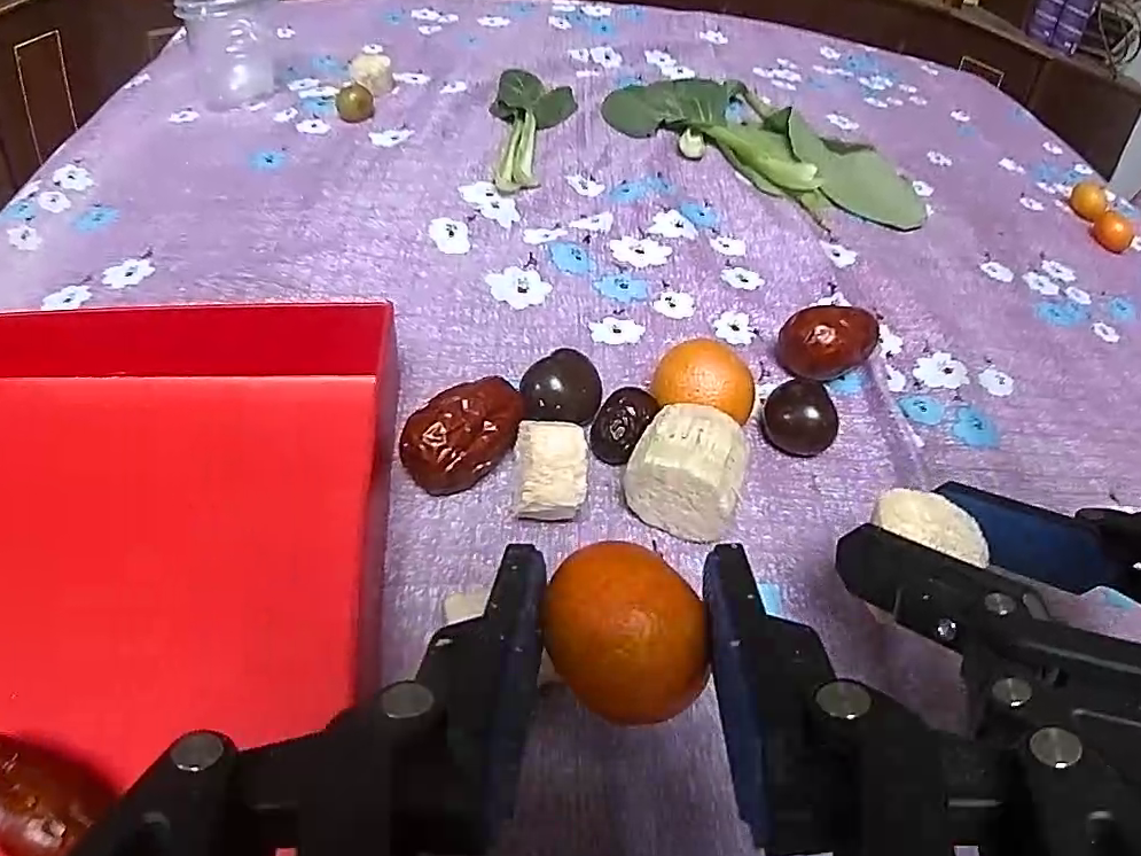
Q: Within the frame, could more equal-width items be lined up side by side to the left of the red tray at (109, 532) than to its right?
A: No.
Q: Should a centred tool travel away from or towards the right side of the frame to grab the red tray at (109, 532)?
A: Away from.
